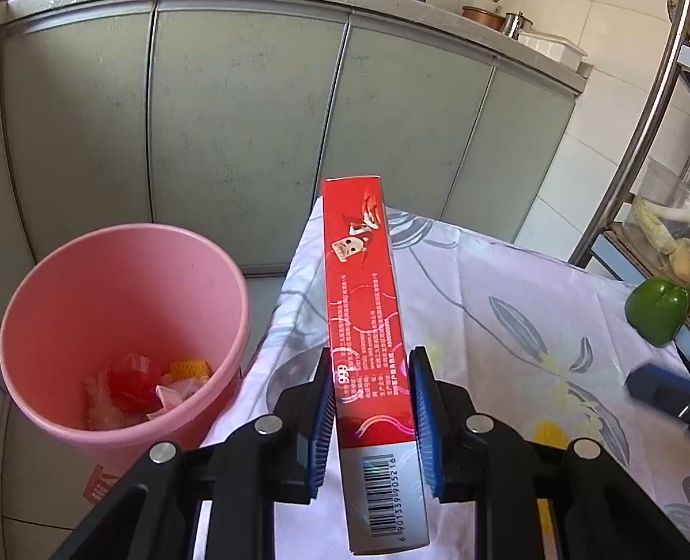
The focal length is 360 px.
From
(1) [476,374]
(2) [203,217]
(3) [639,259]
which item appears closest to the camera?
(1) [476,374]

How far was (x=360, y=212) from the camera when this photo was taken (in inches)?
5.17

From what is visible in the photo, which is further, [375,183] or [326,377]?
[375,183]

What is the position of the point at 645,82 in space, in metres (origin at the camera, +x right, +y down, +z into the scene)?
(0.823, -0.553, 0.600)

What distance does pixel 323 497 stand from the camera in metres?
0.173

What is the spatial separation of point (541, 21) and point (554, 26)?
70mm

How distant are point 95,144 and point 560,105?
1239 millimetres

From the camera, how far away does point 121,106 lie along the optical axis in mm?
553

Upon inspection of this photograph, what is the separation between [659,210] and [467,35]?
0.566 m

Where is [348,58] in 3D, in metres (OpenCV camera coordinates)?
(-0.001, -0.461, 0.639)

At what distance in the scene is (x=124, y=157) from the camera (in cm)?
62.6

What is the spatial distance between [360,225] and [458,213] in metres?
0.981

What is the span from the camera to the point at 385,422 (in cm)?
9.7

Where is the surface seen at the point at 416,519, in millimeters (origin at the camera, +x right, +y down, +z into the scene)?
(19, 69, 84)

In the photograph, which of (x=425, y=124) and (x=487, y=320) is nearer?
(x=487, y=320)

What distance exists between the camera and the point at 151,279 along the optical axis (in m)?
0.336

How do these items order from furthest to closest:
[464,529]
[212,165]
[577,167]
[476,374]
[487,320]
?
[577,167] → [212,165] → [487,320] → [476,374] → [464,529]

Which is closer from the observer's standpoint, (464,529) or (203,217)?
(464,529)

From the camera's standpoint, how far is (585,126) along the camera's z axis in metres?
0.843

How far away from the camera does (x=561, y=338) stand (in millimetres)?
318

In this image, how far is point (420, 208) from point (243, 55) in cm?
62.5

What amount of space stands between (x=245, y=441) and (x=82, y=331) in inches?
13.22

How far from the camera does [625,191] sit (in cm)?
45.7
